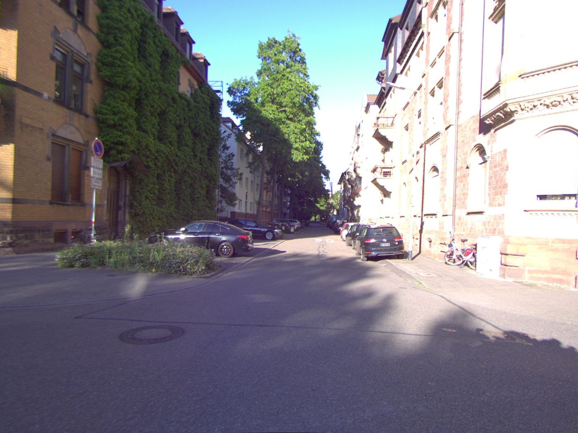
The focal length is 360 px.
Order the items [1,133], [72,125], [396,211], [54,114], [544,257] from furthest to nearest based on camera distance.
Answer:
1. [396,211]
2. [72,125]
3. [54,114]
4. [1,133]
5. [544,257]

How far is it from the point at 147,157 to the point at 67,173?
5.07 m

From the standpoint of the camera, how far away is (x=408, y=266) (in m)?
11.5

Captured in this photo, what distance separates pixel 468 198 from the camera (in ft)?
41.8

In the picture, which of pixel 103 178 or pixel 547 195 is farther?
pixel 103 178

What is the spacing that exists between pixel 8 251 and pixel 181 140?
14.6m

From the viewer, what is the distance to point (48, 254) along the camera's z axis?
10.1 meters

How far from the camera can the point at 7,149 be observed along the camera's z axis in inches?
430

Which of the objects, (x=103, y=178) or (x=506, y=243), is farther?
(x=103, y=178)

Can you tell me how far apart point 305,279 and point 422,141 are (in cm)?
1208

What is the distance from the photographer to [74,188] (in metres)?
14.2

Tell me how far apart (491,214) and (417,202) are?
7356 mm

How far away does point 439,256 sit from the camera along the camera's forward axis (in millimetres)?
14194

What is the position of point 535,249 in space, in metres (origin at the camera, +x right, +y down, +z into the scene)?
(6.43, 0.82, 9.33)

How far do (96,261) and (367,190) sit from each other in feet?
115

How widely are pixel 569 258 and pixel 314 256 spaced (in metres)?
8.01

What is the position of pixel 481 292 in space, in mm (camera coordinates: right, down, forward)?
(4308, 1628, 7971)

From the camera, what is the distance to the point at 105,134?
49.5 ft

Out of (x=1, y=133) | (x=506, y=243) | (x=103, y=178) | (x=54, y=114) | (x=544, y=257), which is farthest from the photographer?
(x=103, y=178)

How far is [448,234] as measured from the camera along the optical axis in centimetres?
1242

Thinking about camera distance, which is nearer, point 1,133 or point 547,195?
point 547,195

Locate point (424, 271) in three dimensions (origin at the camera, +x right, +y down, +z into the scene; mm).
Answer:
(3938, 1555, 10372)

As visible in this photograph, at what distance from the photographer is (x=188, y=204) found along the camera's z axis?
25113 mm
